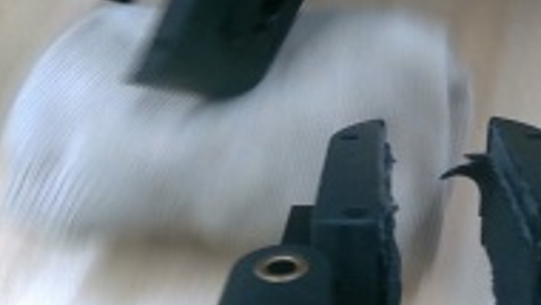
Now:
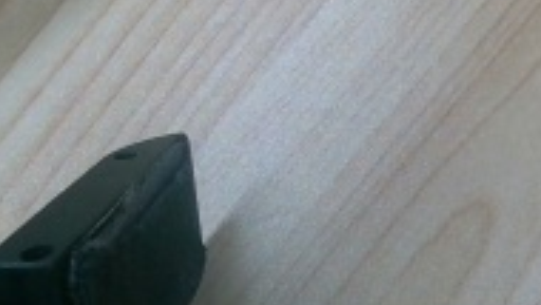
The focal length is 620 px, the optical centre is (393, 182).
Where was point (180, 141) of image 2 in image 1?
on the gripper
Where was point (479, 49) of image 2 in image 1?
out of view
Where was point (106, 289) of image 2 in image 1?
on the gripper
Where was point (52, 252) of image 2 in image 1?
on the gripper
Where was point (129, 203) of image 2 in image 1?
on the gripper
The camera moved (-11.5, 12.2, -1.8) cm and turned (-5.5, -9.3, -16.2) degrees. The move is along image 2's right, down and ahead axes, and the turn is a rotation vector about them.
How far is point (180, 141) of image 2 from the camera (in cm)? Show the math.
Match in image 1: it moves with the camera, so can't triangulate
Depth by eye ~ 8.9 cm
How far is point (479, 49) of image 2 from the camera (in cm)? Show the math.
Match in image 1: out of view, so can't triangulate
Depth by eye ~ 12.0 cm
